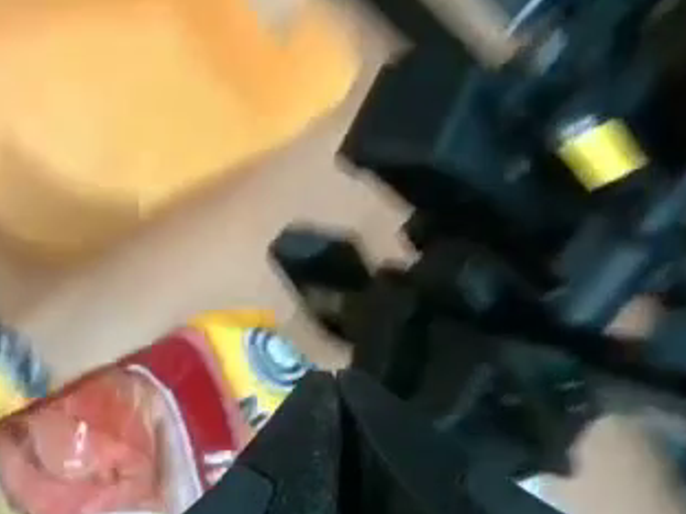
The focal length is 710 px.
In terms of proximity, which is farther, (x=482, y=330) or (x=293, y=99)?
(x=293, y=99)

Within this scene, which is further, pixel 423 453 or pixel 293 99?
pixel 293 99

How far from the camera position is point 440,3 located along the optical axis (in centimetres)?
62.7

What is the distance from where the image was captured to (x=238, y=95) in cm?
42.8

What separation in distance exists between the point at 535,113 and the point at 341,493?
0.439ft

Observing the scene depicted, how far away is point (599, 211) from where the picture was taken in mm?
211

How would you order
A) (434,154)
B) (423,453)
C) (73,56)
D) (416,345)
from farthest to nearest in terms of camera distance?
1. (73,56)
2. (416,345)
3. (434,154)
4. (423,453)

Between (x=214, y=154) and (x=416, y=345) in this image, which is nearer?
(x=416, y=345)

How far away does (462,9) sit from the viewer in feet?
2.173

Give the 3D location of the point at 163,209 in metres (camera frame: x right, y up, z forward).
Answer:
(-0.094, 0.025, 0.363)

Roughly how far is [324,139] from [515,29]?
0.362 meters

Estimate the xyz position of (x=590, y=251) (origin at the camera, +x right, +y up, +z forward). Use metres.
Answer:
(0.068, 0.001, 0.208)

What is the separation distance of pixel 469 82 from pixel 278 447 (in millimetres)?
140

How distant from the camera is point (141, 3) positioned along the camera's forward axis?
415 millimetres

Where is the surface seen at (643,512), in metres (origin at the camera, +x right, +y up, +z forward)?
(0.195, -0.168, 0.484)

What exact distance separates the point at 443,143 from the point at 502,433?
90mm

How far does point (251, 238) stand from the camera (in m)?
0.393

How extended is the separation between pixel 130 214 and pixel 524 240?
15.0cm

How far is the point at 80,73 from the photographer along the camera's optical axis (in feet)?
1.221

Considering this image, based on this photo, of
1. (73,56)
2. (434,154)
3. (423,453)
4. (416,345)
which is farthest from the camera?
(73,56)

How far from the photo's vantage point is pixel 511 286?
0.220m

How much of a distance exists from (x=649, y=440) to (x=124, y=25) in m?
0.454

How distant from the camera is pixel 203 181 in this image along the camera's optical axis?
0.326 metres
